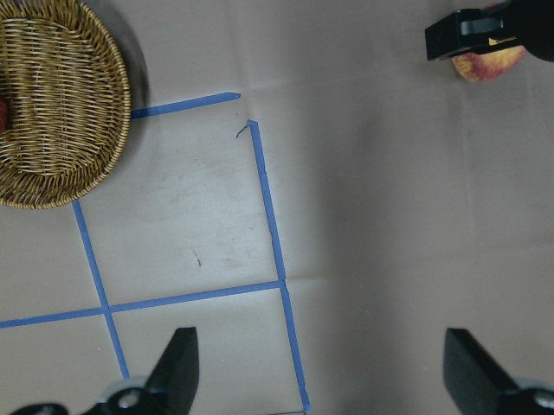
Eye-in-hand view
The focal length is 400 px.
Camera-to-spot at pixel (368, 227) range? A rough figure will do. 49 cm
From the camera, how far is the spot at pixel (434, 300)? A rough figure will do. 50 cm
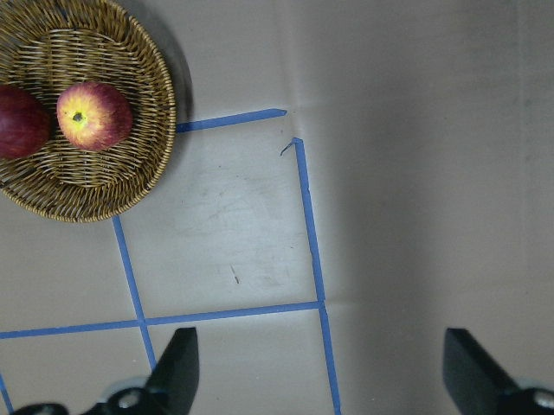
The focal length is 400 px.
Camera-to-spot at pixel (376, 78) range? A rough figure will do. 43 cm
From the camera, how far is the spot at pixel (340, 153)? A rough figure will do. 45 cm
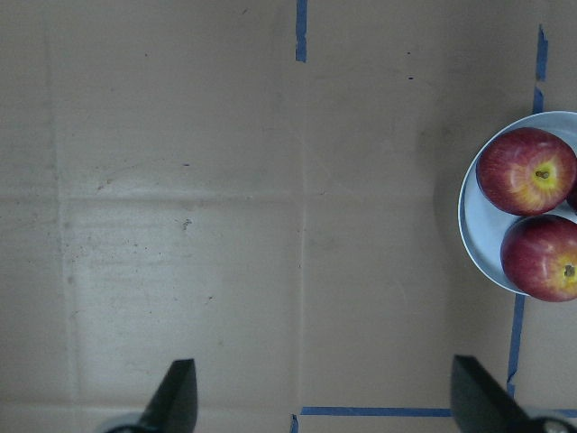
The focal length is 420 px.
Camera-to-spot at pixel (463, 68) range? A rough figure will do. 41 cm
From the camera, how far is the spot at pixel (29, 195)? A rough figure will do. 43 cm
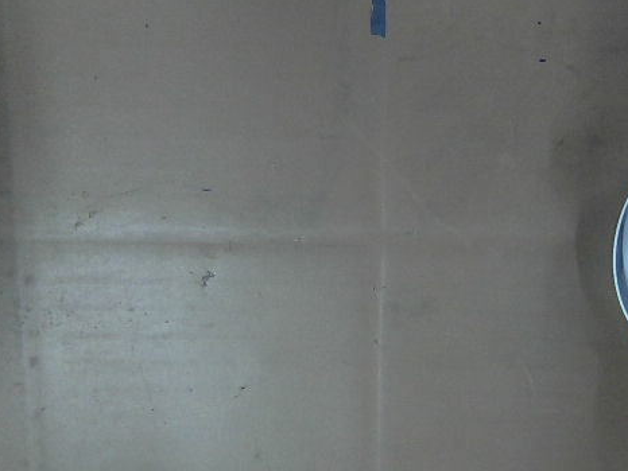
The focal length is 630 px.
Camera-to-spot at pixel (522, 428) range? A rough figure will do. 43 cm
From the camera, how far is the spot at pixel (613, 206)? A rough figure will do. 41 cm
